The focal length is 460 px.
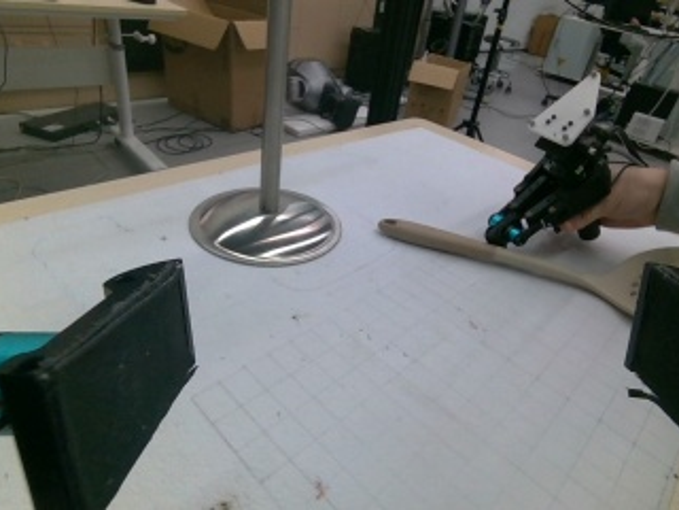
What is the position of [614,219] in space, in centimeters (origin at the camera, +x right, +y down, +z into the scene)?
(28.5, -3.6, 46.1)

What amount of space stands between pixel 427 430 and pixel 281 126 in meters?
0.284

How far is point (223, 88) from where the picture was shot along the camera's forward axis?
7.341 ft

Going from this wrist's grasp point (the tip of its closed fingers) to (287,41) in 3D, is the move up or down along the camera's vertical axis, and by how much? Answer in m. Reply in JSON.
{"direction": "up", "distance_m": 0.183}

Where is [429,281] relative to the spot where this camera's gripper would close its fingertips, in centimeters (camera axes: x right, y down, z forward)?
(6.8, 1.7, 31.0)

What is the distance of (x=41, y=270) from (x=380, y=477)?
303mm

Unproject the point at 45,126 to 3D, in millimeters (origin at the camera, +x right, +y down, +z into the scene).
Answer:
(-1268, -555, 2045)

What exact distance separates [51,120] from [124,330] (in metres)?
2.460

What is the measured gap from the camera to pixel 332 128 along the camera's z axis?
2460mm

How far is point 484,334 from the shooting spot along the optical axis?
0.371m

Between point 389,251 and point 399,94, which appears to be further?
point 399,94

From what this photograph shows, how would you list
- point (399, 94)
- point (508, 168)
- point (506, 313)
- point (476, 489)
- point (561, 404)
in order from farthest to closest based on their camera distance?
point (399, 94)
point (508, 168)
point (506, 313)
point (561, 404)
point (476, 489)

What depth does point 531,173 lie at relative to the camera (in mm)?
470

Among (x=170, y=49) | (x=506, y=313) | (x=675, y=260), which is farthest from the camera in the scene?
(x=170, y=49)

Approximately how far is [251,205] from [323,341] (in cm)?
19.6

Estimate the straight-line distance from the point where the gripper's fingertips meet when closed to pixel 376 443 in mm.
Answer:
197

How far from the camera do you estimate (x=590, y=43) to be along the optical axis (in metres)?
3.550

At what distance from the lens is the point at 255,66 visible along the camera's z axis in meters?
2.247

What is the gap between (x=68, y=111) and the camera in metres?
2.182

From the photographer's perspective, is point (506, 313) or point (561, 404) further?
point (506, 313)

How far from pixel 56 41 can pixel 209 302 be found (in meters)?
2.055

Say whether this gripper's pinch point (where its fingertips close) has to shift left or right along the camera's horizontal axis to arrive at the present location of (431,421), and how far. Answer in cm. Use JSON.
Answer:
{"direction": "right", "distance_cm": 4.4}

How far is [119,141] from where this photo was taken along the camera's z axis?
1.997 metres

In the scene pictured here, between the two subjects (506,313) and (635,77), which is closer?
(506,313)

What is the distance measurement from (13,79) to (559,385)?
2.003m

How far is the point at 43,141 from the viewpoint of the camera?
78.41 inches

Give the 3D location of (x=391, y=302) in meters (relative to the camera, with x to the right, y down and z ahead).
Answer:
(0.045, 0.041, 0.391)
